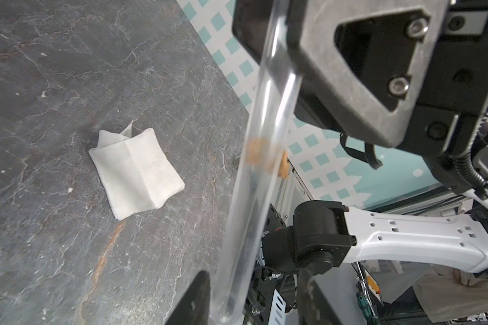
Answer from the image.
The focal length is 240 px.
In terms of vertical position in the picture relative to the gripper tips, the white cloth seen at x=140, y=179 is further up.
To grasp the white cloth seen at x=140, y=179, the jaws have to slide left.
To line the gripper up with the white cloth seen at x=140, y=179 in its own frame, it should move 11.1 cm to the left and 4.5 cm down.
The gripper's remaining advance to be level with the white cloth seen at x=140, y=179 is 13.8 cm.
